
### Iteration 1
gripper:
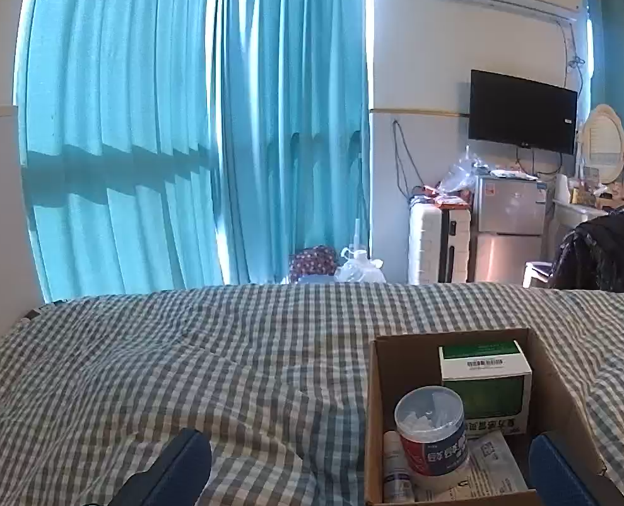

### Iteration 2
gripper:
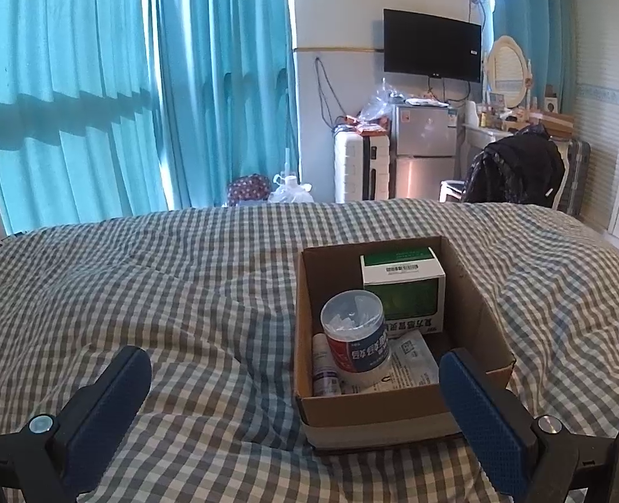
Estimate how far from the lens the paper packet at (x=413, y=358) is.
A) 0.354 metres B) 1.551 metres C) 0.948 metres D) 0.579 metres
A) 0.354 metres
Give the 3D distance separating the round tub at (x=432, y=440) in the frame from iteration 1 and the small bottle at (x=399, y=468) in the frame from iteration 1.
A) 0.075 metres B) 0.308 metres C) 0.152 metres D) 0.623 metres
A) 0.075 metres
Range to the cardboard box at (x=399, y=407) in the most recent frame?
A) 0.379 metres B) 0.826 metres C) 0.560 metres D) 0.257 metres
D) 0.257 metres
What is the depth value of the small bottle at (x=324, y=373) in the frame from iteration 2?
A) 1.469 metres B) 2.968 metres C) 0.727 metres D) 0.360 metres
D) 0.360 metres
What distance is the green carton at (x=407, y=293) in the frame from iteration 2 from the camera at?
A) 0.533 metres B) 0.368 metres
B) 0.368 metres
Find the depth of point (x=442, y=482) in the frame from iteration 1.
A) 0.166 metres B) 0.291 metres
B) 0.291 metres
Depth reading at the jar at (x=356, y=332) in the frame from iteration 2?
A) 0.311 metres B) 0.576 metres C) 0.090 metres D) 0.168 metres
A) 0.311 metres
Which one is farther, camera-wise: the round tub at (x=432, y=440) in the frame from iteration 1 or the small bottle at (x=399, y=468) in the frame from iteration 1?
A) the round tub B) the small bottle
B) the small bottle
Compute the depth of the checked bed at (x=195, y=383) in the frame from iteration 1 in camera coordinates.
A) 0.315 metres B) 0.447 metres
B) 0.447 metres
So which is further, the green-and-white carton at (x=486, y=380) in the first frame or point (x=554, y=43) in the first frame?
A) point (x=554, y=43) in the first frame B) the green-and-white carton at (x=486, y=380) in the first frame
A) point (x=554, y=43) in the first frame
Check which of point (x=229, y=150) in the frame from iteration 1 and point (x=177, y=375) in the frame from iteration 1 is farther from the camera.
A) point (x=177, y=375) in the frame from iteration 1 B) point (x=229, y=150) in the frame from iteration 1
B) point (x=229, y=150) in the frame from iteration 1
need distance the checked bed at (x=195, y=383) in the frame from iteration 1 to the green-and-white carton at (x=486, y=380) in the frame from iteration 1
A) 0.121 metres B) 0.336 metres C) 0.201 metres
B) 0.336 metres
